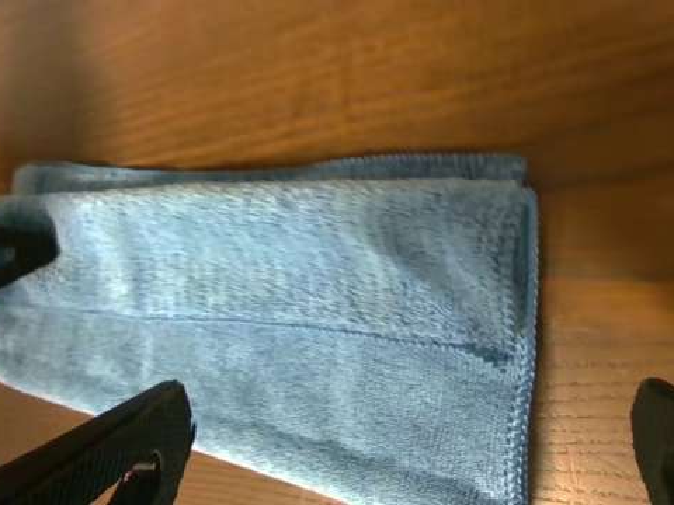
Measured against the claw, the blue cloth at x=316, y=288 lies left.
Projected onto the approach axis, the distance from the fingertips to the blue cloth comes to 2.9 in.
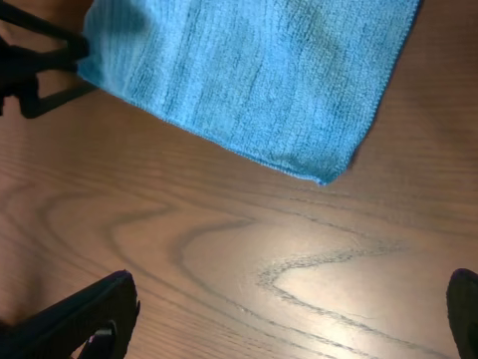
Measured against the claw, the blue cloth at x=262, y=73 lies left.
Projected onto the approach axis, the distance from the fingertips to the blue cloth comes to 7.5 in.
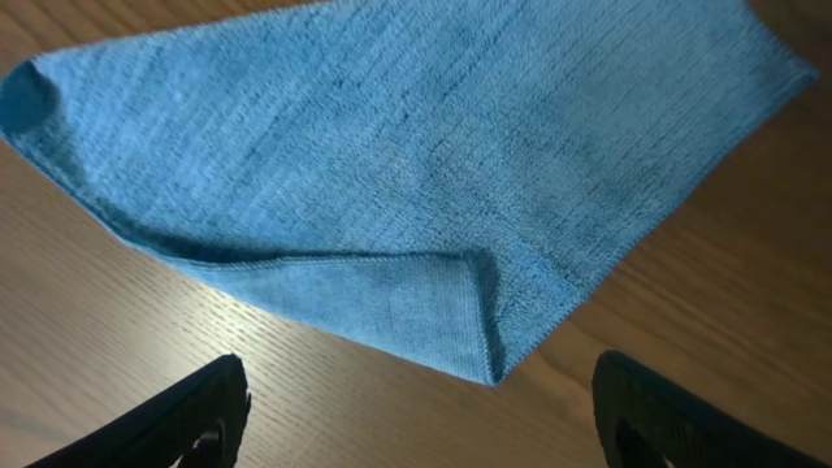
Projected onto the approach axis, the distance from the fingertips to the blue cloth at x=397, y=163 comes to 5.8 in.
